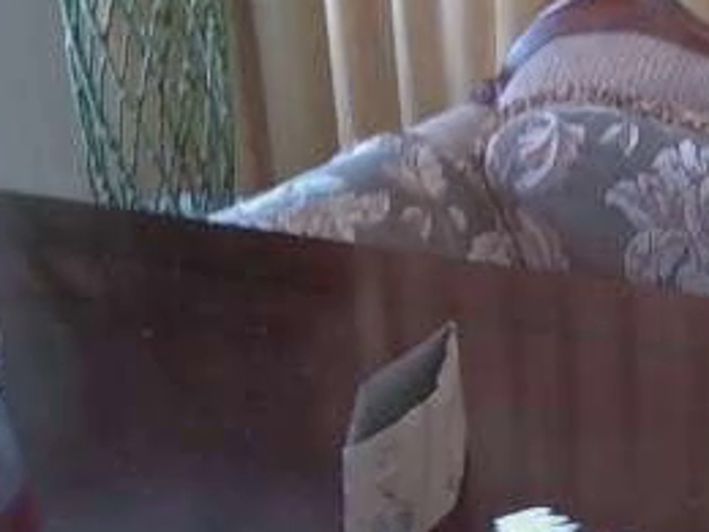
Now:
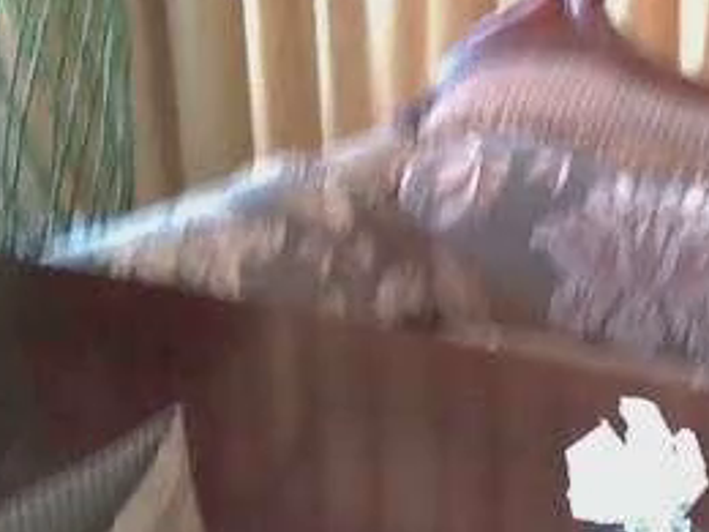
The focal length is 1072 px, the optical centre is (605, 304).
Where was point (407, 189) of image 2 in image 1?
[493, 155]
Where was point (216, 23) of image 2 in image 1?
[297, 8]
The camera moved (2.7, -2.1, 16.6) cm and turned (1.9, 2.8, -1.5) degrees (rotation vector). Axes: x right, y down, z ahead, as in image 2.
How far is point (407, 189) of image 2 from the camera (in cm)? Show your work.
Match in image 1: (493, 155)
Lens distortion: small
Without the rotation = (493, 155) rotated by (-1.9, -2.8, 1.5) degrees = (444, 187)
Shift in x = 444 − 407 = 37 px
Pixels from centre = 444 − 605 = -161 px
Depth = (focal length × move right − pixels from centre × move ahead) / shift = (1072 × 2.7 − (-161) × 16.6) / 37 = (2894.4 − (-2672.6)) / 37 = 5567 / 37 = 150.5 cm
